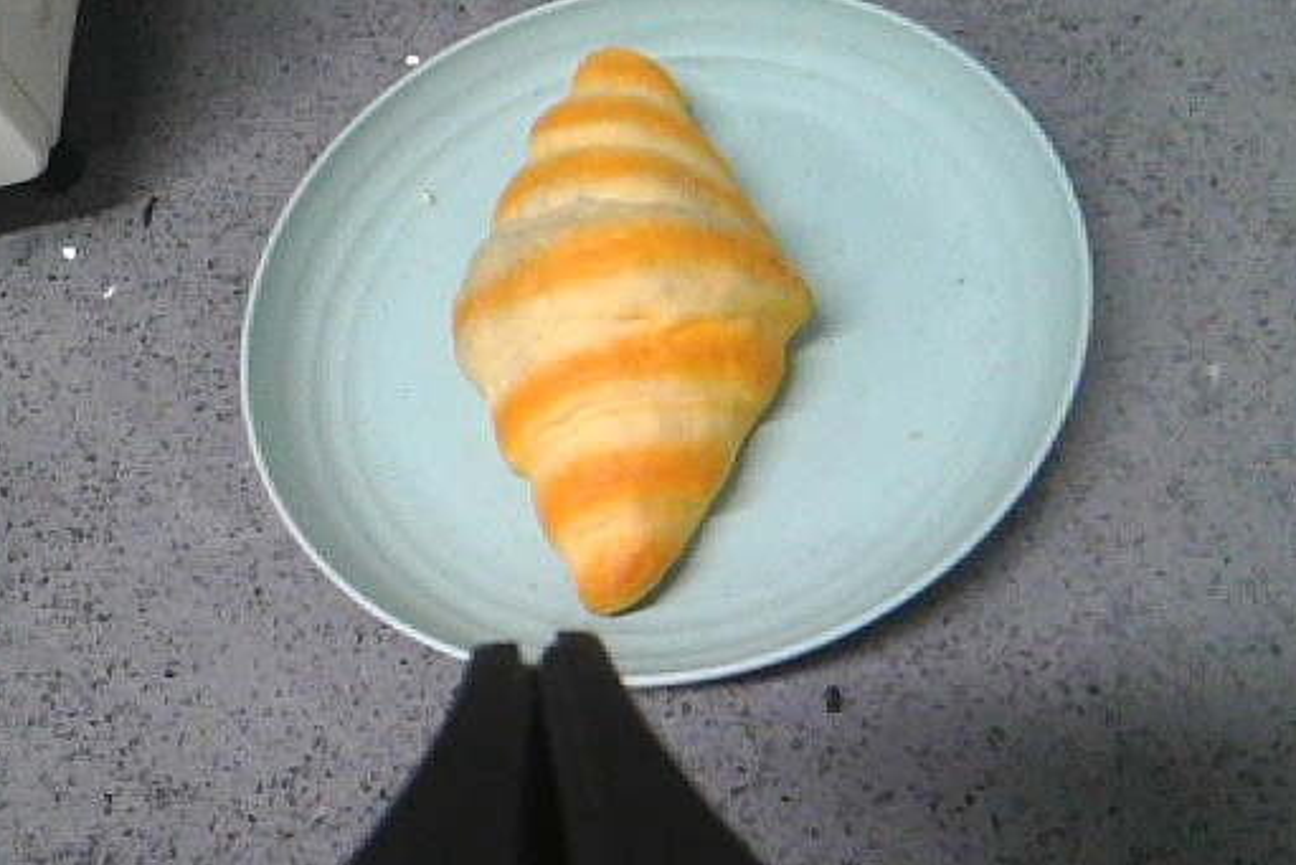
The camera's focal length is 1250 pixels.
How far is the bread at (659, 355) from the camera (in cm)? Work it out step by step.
Real span ≈ 7.6 cm
Edges: (477, 251), (759, 413)
Apparent span = √((759 − 477)² + (413 − 251)²) = 325 px
Distance = focal length × real span ÷ apparent span = 1250 × 7.6 ÷ 325 = 29.2 cm
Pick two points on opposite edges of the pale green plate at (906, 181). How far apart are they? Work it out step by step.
Real span ≈ 19.5 cm
Edges: (244, 332), (1086, 332)
Apparent span = 1086 − 244 = 842 px
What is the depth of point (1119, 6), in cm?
34.5
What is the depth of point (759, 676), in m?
0.269
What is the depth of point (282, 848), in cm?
27.2
